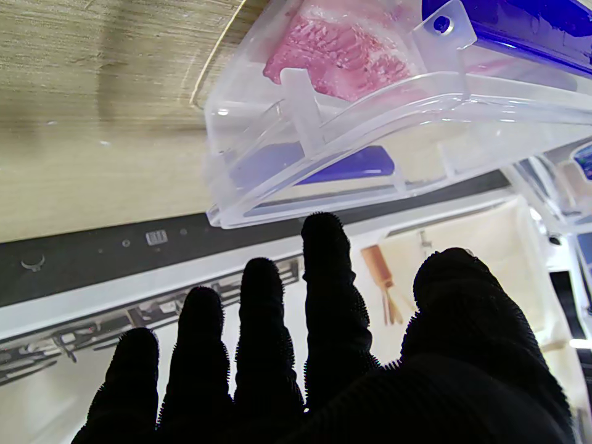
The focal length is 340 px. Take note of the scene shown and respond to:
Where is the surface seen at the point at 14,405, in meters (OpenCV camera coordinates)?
(-0.277, 0.181, 0.312)

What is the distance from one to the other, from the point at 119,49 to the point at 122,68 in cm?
1.2

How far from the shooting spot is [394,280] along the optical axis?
0.678 m

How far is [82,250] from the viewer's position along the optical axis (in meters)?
0.389

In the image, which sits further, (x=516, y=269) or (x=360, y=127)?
(x=516, y=269)

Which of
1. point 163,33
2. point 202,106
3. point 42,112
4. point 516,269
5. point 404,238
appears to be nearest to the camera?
point 163,33

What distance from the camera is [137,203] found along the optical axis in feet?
1.111

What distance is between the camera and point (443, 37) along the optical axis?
88 mm

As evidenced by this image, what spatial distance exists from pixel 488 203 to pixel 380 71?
0.809 meters

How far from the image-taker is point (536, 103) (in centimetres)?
11.8

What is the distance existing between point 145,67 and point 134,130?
0.059 m

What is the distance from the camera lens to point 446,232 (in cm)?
77.0

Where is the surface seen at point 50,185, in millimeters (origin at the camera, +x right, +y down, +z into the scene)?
(-179, -26, 236)

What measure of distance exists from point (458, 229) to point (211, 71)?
0.756 metres

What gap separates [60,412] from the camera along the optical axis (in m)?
0.329

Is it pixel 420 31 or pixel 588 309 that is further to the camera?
pixel 588 309

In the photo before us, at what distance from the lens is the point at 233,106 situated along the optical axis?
0.188 m
